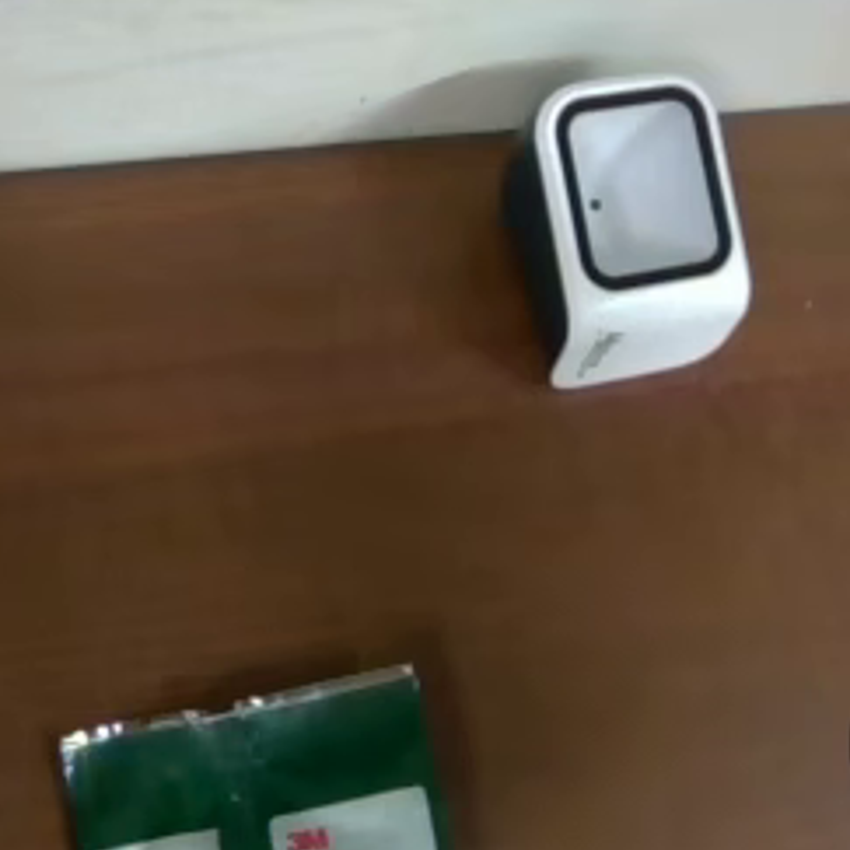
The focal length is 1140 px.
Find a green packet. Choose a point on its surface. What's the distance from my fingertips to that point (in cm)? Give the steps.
Where the fingertips would meet: pixel (297, 704), depth: about 9.5 cm
Green packet: pixel (250, 806), depth: about 43.9 cm
Ahead = object depth - fingertip depth = 43.9 - 9.5 = 34.4 cm
Right of the fingertips: about -2.2 cm
Down from the fingertips: about 16.1 cm
Straight-line distance = sqrt(ahead^2 + right^2 + down^2) = sqrt(34.4^2 + (-2.2)^2 + 16.1^2) = 38.0 cm
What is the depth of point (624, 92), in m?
0.500
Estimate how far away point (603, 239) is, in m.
0.494
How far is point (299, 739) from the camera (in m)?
0.447
